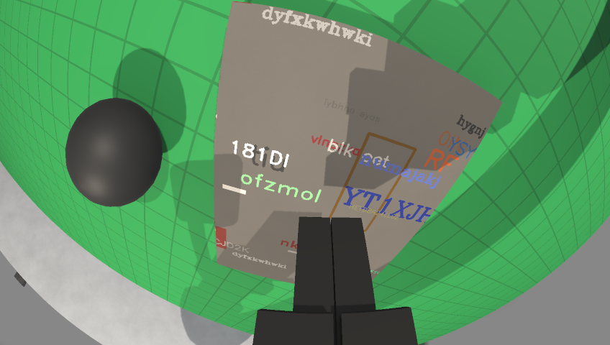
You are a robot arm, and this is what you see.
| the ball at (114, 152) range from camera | 8.5 cm |
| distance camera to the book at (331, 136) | 11.1 cm |
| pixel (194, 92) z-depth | 11.9 cm |
